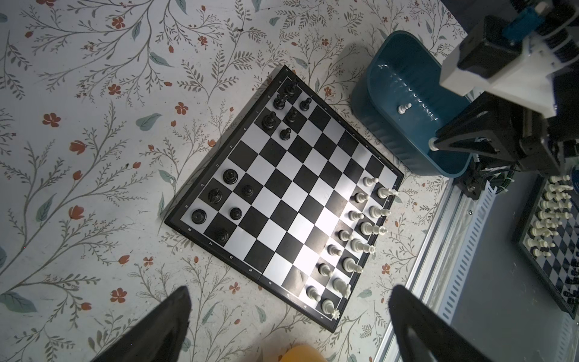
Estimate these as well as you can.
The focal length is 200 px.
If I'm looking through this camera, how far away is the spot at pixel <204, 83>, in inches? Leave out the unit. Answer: 11.9
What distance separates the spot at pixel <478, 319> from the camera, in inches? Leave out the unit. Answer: 16.5
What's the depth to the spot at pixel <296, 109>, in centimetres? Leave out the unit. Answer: 32.7
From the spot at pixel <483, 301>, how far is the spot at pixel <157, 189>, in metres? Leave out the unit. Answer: 0.649
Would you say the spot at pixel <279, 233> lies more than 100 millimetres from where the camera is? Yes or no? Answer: Yes
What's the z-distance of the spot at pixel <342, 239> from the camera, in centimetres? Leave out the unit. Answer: 32.0
